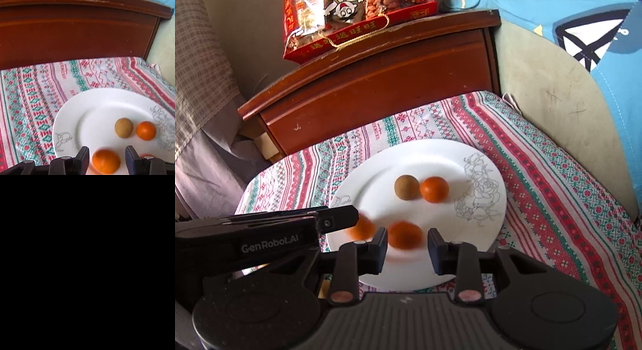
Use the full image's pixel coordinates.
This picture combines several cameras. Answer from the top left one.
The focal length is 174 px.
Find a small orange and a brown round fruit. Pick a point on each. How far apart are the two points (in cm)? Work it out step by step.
Small orange: pixel (146, 131), depth ≈ 23.8 cm
Brown round fruit: pixel (123, 127), depth ≈ 23.4 cm
Offset across the image ≈ 3.3 cm
Depth offset = 23.8 - 23.4 = 0.4 cm
Distance = √(offset across the image² + depth offset²) = √(3.3² + 0.4²) = 3.3 cm
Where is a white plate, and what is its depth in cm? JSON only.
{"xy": [66, 124], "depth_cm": 22.7}
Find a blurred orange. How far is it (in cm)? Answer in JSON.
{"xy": [106, 161], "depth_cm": 18.8}
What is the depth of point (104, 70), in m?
0.359
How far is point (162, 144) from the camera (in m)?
0.255
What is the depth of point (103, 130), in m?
0.247
